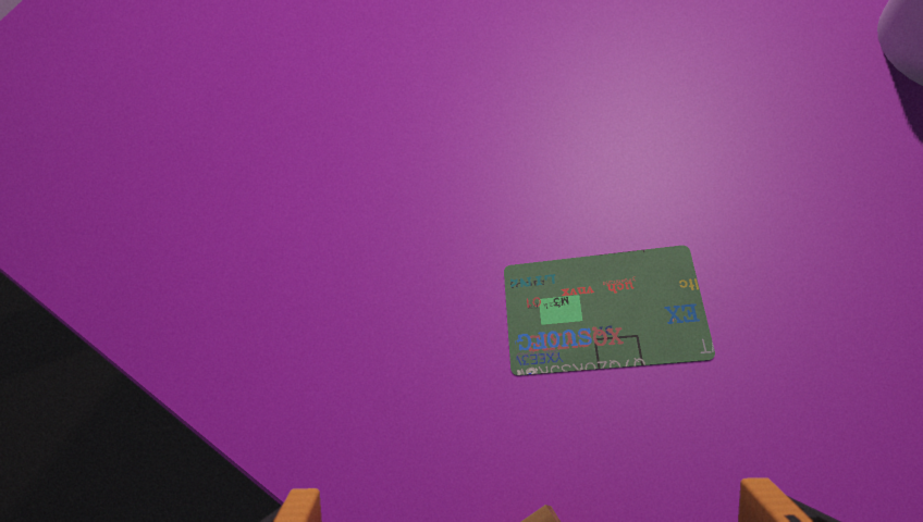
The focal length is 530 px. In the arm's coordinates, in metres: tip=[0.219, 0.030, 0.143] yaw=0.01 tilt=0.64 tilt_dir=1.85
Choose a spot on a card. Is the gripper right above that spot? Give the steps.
Card: pixel (605, 312)
Spot straight below the gripper: (555, 510)
Offset right in the image ≈ 0.031 m
Offset up in the image ≈ 0.080 m
Image right, in the arm's axes = (cos(yaw), sin(yaw)) = (cos(0.01), sin(0.01)) = (1.000, 0.010)
Image up, in the arm's axes = (-sin(yaw), cos(yaw)) = (-0.010, 1.000)
Move = offset right * image right + offset up * image up = 0.031 * (1.000, 0.010) + 0.080 * (-0.010, 1.000) = (0.030, 0.080) m
Target = tip + move = (0.219, 0.030) + (0.030, 0.080) = (0.249, 0.110) m
Length of the move = sqrt(0.030^2 + 0.080^2) = 0.085 m
Lined up (within 0.02 m)? 0.085 >= 0.02, so no
